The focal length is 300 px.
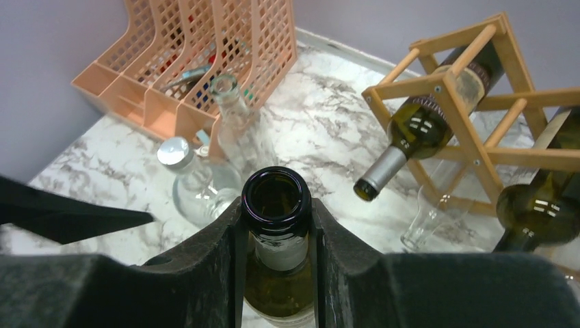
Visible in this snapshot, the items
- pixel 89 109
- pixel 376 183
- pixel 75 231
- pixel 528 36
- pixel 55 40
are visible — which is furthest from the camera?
pixel 89 109

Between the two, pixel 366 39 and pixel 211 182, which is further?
pixel 366 39

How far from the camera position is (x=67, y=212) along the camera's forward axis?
201mm

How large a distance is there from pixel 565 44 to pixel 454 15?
15.7cm

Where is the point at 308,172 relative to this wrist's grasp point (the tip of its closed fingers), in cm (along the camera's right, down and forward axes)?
(3.5, -0.7, 37.9)

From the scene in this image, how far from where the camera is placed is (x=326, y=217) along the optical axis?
0.114 m

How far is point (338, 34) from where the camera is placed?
0.662 m

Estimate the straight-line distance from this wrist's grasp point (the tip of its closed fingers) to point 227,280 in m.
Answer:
0.058

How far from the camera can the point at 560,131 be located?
32.8 cm

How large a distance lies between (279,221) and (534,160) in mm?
301

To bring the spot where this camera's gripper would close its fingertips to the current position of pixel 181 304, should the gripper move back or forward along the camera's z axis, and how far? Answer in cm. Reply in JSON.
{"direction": "back", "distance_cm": 9.2}

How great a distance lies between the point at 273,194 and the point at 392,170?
0.779ft

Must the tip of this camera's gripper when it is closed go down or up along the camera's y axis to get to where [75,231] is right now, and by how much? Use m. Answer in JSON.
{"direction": "down", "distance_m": 0.029}

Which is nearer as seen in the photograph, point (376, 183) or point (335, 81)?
point (376, 183)

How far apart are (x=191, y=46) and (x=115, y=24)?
177 mm

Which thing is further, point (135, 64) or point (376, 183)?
point (135, 64)

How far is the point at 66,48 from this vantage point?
0.559 metres

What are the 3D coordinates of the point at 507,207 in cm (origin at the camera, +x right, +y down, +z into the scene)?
(23.4, 4.5, 31.7)

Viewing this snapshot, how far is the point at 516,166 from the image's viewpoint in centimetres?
32.8

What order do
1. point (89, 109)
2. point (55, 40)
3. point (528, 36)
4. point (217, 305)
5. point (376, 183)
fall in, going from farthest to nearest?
point (89, 109)
point (55, 40)
point (528, 36)
point (376, 183)
point (217, 305)

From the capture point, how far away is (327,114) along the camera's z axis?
58.3 cm

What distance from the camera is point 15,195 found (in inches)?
7.22

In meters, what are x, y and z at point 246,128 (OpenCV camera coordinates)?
(-0.052, -0.044, 0.341)

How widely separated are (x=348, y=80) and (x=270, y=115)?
0.179 m

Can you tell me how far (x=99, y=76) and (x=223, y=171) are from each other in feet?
1.393

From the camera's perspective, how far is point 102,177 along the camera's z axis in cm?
57.0

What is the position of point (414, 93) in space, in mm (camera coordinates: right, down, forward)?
(143, -84, 343)
